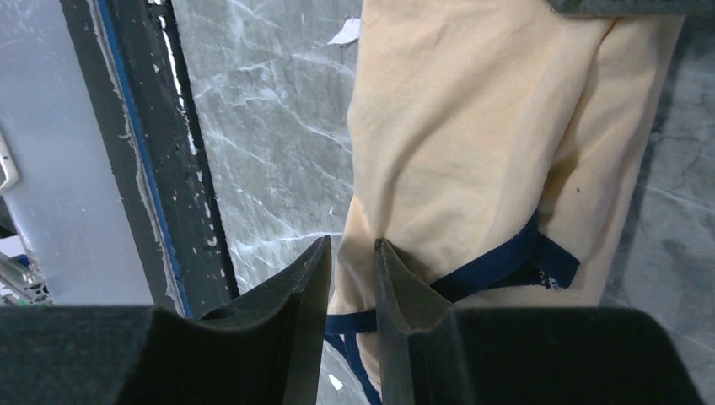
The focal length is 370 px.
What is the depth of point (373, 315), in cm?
13.7
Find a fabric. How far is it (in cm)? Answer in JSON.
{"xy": [502, 111], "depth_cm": 9.9}
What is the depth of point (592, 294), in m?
0.103
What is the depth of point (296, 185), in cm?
17.6
